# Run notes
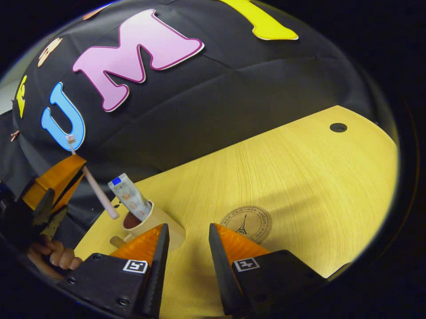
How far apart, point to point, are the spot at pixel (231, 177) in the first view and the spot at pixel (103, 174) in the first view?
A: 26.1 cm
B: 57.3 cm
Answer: B: 57.3 cm
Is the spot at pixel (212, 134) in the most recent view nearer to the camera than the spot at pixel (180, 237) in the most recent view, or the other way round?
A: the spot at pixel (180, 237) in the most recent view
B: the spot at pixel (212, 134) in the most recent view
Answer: A: the spot at pixel (180, 237) in the most recent view
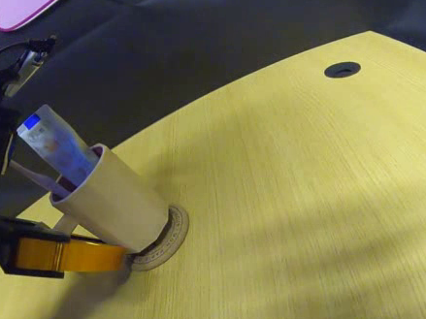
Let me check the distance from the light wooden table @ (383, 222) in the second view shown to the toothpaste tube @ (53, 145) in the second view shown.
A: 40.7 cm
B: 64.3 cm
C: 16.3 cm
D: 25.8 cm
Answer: D: 25.8 cm
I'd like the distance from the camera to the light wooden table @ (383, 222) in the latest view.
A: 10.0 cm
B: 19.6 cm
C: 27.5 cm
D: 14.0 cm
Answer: B: 19.6 cm
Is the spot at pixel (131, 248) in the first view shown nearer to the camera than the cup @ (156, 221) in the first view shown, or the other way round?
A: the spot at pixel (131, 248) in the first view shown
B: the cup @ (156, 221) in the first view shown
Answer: A: the spot at pixel (131, 248) in the first view shown
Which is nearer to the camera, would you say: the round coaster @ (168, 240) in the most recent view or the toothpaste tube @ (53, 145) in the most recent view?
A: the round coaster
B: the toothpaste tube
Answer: B: the toothpaste tube
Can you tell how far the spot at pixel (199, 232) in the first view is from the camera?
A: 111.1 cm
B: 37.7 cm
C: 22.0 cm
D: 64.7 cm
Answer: C: 22.0 cm
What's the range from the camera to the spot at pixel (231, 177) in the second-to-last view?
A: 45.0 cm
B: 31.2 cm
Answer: B: 31.2 cm
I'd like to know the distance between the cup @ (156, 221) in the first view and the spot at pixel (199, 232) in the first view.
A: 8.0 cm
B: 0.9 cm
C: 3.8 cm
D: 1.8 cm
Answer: A: 8.0 cm
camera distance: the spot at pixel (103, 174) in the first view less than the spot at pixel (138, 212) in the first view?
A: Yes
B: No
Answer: B: No
